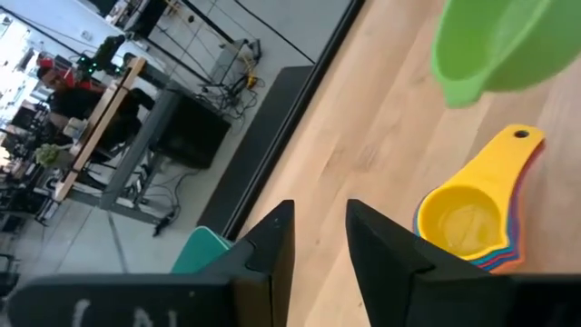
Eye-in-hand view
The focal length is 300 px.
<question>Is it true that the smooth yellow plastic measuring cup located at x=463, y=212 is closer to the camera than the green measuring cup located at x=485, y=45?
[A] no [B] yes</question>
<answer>[A]</answer>
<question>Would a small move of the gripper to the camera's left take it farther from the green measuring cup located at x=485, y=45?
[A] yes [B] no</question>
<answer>[A]</answer>
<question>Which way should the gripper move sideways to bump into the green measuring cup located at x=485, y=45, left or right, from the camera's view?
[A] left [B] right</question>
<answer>[B]</answer>
